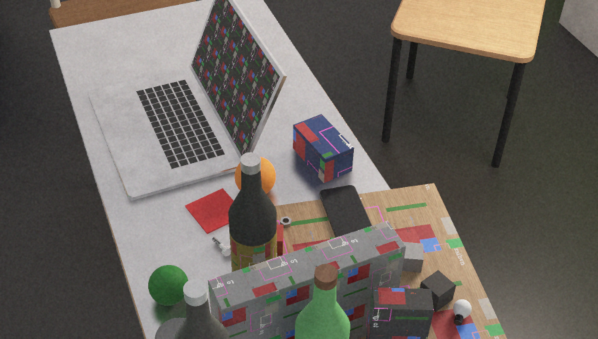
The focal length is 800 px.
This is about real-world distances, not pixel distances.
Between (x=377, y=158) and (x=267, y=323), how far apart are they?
159.4 centimetres

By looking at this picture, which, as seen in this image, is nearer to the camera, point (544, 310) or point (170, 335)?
point (170, 335)

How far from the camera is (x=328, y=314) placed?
1058 mm

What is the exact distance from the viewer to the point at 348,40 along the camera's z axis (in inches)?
126.03

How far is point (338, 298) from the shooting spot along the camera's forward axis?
3.946 ft

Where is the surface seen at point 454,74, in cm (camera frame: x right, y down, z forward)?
(59.3, -36.2, 305.2)

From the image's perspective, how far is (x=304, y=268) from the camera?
3.784ft

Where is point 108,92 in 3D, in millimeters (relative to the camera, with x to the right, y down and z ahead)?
(-414, -168, 1741)

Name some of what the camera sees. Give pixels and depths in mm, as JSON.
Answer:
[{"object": "ball", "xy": [167, 284], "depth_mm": 1306}, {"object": "bolt", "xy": [222, 246], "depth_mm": 1429}]

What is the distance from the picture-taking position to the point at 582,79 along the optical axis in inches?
119.85

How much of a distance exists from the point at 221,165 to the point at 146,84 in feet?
1.030

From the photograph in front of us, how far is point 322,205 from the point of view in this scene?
1.523m

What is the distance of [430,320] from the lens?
1.148m

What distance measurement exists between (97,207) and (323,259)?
1.514 meters

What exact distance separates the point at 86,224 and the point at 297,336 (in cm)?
152.7

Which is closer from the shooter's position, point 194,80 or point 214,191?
point 214,191

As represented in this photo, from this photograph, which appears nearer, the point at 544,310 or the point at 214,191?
the point at 214,191

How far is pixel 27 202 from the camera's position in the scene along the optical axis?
99.70 inches
